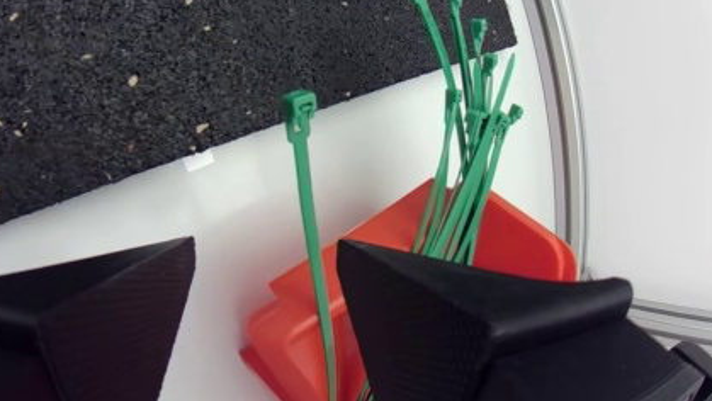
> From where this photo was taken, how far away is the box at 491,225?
Approximately 7.9 inches
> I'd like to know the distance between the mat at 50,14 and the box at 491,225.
Approximately 9.3 inches
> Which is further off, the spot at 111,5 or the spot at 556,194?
The spot at 556,194
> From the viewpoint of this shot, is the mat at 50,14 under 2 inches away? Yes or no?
No
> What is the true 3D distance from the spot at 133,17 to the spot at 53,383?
Approximately 5.9 inches
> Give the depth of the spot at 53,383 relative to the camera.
Approximately 1.7 inches
